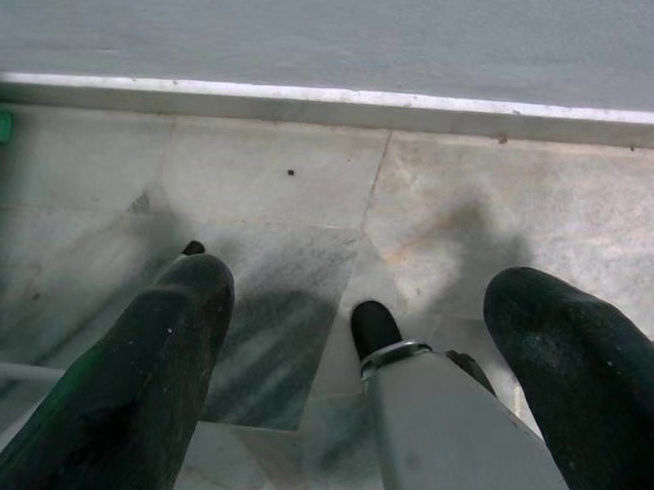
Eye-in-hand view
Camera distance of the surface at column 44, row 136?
74.4 cm

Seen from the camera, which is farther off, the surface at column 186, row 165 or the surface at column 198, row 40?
the surface at column 186, row 165

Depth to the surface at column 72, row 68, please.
60.5 cm

